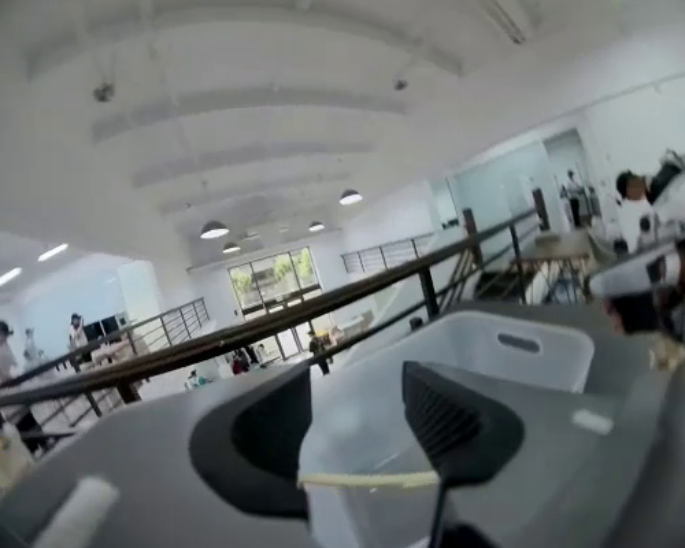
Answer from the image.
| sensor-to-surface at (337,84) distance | 271cm |
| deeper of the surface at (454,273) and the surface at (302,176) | The surface at (302,176) |
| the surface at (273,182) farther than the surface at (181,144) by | 238cm |
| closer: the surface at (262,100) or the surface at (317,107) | The surface at (262,100) |
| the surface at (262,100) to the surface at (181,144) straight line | 168cm |
